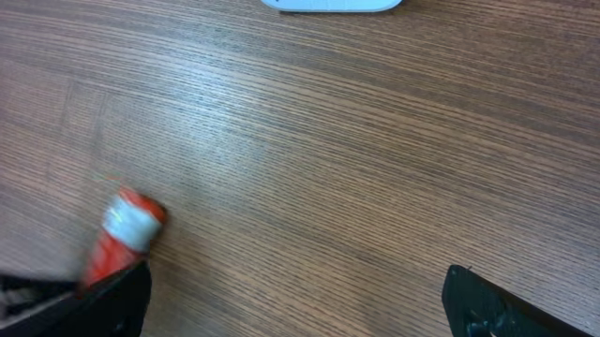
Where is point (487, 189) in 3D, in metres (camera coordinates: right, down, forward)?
(0.104, 0.012, 0.165)

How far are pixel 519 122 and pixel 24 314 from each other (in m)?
0.335

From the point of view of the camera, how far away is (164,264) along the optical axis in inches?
8.41

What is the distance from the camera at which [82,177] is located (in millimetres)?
234

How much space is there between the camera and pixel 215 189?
0.675ft

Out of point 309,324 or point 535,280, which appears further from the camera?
point 309,324

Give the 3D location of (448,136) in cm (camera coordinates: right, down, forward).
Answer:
(8.6, -1.8, 17.1)

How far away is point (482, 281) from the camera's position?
0.078 meters

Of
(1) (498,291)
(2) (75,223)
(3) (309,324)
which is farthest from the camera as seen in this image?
(2) (75,223)

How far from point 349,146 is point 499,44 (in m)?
0.099

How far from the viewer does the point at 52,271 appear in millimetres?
239

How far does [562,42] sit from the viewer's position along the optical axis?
15.9cm

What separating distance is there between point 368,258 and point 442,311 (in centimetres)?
4.9

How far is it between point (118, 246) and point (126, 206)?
0.091 ft

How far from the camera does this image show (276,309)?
0.193 metres

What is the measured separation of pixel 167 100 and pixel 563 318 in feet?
0.884

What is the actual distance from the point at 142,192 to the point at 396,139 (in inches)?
7.02

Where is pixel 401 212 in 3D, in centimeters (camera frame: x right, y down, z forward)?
(6.1, 2.6, 17.6)

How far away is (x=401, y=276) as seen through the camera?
0.175 meters

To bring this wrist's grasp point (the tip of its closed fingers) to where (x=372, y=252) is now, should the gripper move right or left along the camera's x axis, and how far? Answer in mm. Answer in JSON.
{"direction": "right", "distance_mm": 45}

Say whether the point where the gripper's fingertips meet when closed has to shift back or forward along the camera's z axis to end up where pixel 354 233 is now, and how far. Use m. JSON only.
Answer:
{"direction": "forward", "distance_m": 0.087}

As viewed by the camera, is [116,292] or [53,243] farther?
[53,243]

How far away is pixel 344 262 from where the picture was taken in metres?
0.183

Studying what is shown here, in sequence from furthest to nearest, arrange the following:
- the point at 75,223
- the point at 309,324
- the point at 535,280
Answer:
the point at 75,223, the point at 309,324, the point at 535,280

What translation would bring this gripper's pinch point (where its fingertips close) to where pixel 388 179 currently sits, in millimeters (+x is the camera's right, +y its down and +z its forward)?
(54, -28, 83)

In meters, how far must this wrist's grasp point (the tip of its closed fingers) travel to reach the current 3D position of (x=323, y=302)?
0.104

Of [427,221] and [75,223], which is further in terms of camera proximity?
[75,223]
